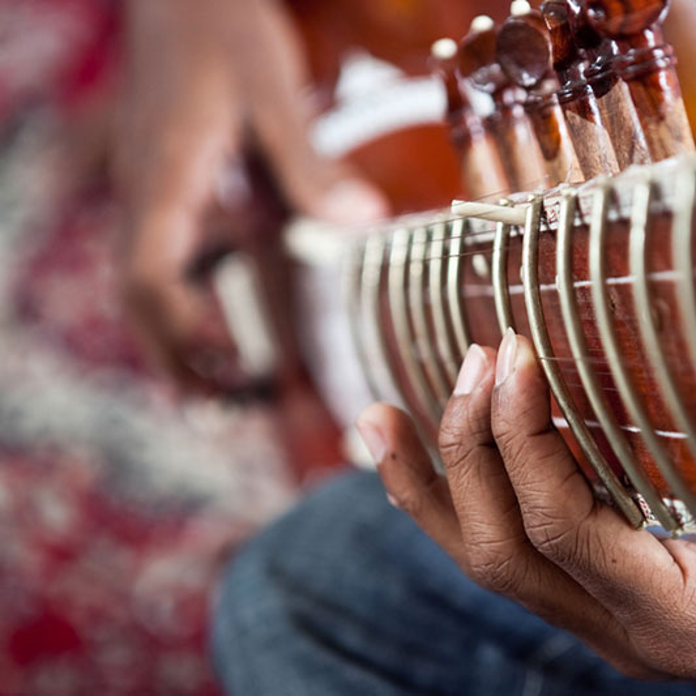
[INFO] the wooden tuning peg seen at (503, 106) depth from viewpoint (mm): 408
